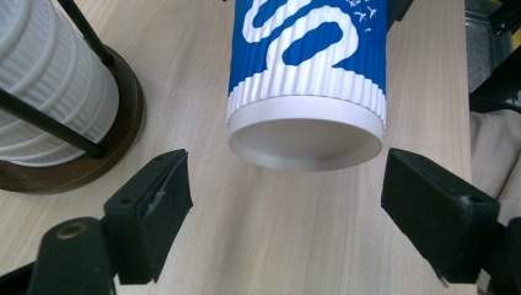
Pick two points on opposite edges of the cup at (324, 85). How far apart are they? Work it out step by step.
Physical size ≈ 5.3 cm
Opposite edges: (229, 85), (385, 85)
Apparent size = 385 - 229 = 156 px
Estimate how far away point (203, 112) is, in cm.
18.6
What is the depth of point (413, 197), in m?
0.079
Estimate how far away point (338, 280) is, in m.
0.158
